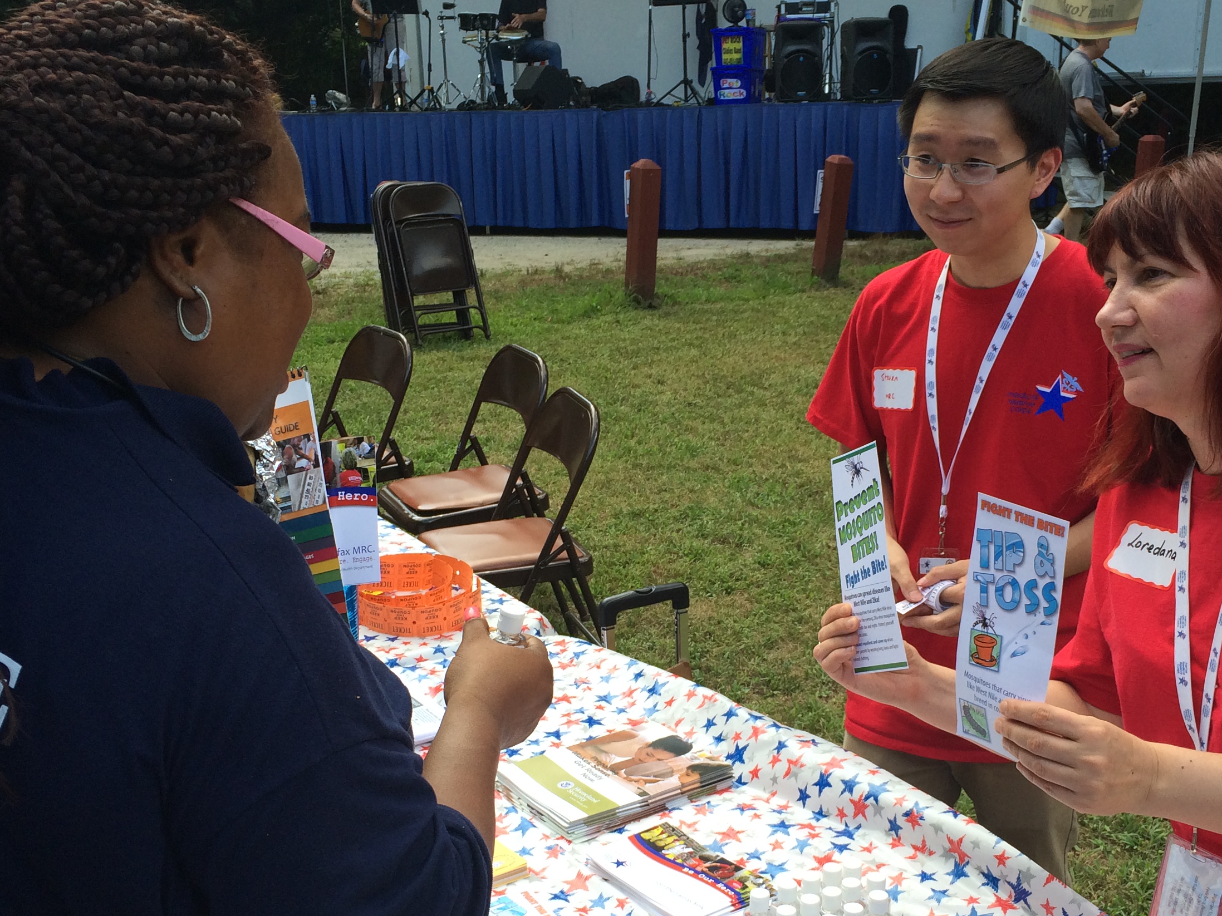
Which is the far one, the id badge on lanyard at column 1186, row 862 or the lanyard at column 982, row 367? lanyard
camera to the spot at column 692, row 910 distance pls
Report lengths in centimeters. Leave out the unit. 169.0
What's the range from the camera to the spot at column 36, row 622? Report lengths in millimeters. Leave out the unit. 1024
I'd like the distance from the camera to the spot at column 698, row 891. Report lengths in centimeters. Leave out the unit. 172.3
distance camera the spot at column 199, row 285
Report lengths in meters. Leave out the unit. 1.124
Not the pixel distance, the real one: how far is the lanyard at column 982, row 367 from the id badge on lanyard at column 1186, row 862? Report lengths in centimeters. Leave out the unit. 72.7
